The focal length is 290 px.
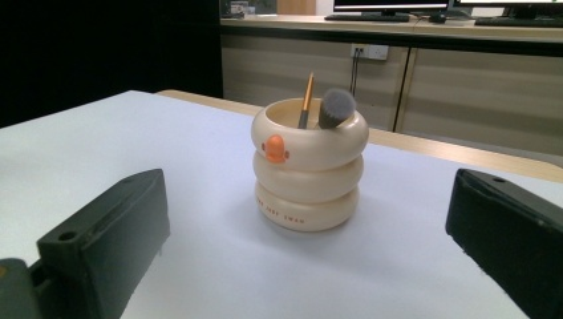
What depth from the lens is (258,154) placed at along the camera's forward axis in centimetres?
25.8

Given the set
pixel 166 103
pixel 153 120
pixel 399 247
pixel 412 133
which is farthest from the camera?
pixel 412 133

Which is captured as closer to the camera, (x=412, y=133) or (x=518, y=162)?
(x=518, y=162)

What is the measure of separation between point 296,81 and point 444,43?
0.806 m

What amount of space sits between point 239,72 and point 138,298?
65.08 inches

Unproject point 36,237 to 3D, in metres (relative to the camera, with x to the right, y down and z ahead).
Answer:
(-0.221, 0.071, 0.258)

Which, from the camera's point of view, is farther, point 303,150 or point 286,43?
point 286,43

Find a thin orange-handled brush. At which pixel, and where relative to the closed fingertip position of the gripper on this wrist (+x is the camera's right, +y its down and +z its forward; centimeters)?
(307,99), offset (1.7, -6.4, 16.7)

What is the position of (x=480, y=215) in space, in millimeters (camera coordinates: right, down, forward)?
(53, 15, 75)

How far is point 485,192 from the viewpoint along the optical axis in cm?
7.4

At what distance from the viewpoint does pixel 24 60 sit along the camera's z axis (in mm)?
744

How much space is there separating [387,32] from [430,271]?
100.0cm

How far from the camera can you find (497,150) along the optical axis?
1297mm

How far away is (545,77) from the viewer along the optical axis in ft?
3.673

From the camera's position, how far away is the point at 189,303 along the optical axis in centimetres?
20.2

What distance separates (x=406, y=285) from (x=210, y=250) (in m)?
0.157

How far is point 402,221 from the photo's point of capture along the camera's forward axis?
10.78 inches

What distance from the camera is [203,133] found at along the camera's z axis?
450 millimetres
